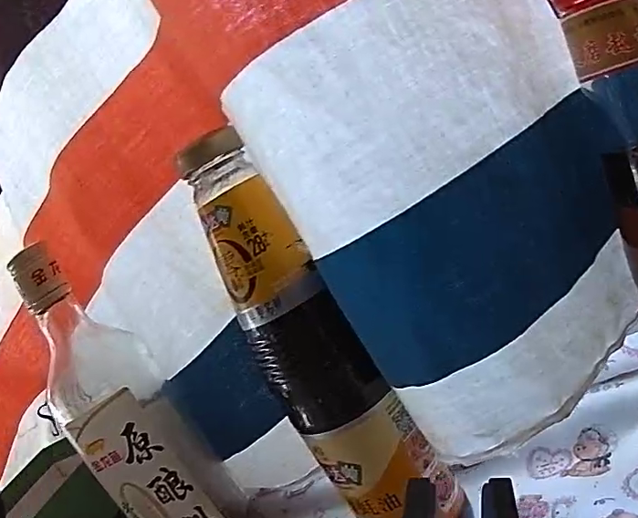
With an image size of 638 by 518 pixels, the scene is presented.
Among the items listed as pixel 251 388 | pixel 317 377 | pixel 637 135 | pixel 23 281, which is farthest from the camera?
pixel 251 388

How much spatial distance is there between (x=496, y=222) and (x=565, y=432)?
0.535ft

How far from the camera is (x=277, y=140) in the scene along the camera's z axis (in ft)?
0.68

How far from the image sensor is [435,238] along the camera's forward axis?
201mm

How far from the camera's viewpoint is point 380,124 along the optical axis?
19.6 centimetres

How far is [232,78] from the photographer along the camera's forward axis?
0.676ft

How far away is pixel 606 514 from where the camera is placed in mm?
221

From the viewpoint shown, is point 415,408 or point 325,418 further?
point 325,418

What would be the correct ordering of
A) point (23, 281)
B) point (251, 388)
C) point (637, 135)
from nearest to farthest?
1. point (637, 135)
2. point (23, 281)
3. point (251, 388)

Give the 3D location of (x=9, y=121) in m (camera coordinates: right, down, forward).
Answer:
(-0.193, -0.089, 0.300)

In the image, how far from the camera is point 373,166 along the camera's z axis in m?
0.20

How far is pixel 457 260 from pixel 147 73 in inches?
7.52

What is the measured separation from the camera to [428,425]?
233 mm

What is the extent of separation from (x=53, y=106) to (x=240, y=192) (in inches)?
5.47

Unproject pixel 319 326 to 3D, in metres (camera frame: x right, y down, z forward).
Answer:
(0.000, 0.030, 0.250)

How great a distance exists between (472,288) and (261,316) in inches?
3.82

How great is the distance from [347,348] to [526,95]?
5.31 inches

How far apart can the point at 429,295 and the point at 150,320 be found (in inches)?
7.15

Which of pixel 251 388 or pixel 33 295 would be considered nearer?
pixel 33 295

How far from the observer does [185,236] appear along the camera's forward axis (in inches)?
11.96

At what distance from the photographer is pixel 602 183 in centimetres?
21.7

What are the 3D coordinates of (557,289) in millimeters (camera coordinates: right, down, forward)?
(95, 11, 210)

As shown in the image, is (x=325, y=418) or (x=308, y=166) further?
(x=325, y=418)
